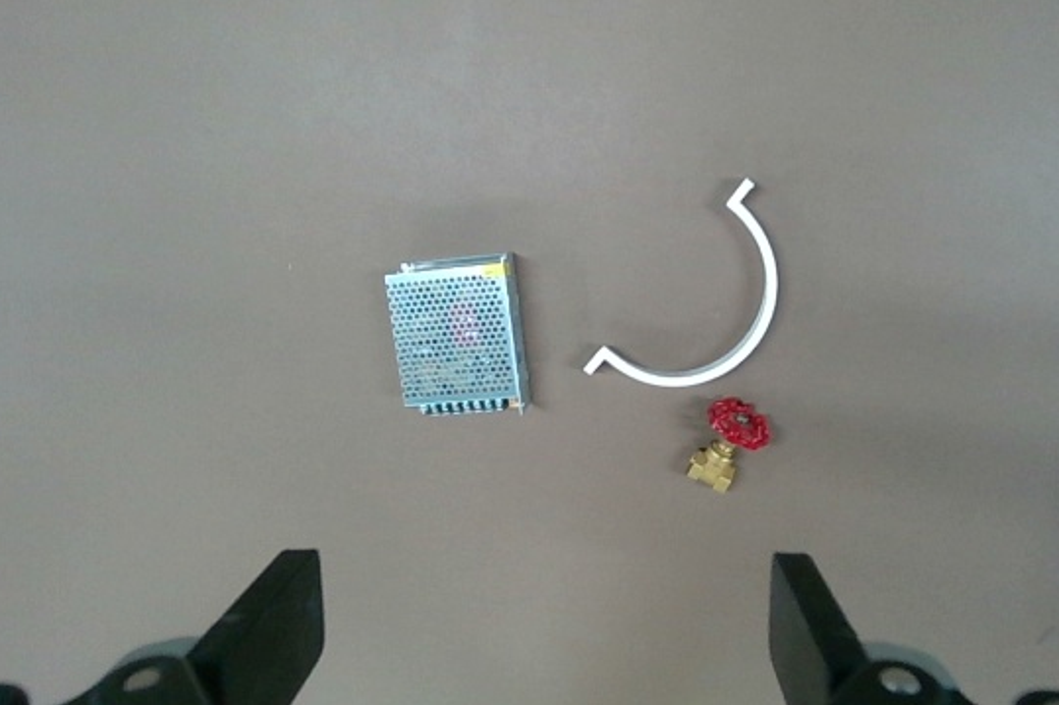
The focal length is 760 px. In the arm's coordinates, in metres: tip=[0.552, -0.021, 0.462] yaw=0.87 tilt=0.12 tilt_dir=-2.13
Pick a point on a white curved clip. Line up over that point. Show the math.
White curved clip: pixel (663, 378)
Spot straight below the gripper: (651, 322)
Error right in the picture ≈ 0.010 m
Error up in the picture ≈ -0.043 m
Picture right, in the arm's axes = (cos(yaw), sin(yaw)) = (cos(0.87), sin(0.87)) = (0.645, 0.764)
Picture up, in the arm's axes = (-sin(yaw), cos(yaw)) = (-0.764, 0.645)
Move = error right × picture right + error up × picture up = 0.010 × (0.645, 0.764) + (-0.043) × (-0.764, 0.645) = (0.039, -0.020) m
Goal = tip + move = (0.552, -0.021) + (0.039, -0.020) = (0.591, -0.041) m
Length of the move = √(0.039² + (-0.020)²) = 0.044 m
Lined up before the move (within 0.02 m)? 0.044 ≥ 0.02, so no
